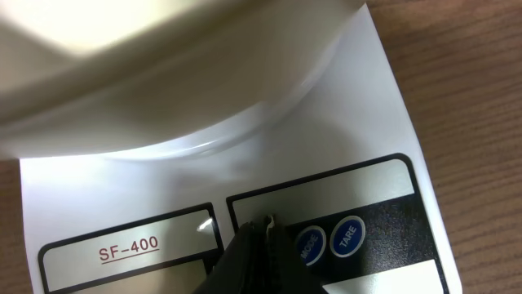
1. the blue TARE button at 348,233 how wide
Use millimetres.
11 mm
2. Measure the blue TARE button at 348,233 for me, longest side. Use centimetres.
1.6 cm
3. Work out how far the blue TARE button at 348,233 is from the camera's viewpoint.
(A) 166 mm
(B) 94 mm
B
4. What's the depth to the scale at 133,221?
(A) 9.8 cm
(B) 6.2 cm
A
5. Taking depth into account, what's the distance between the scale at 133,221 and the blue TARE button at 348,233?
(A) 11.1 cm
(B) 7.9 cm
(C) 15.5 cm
B
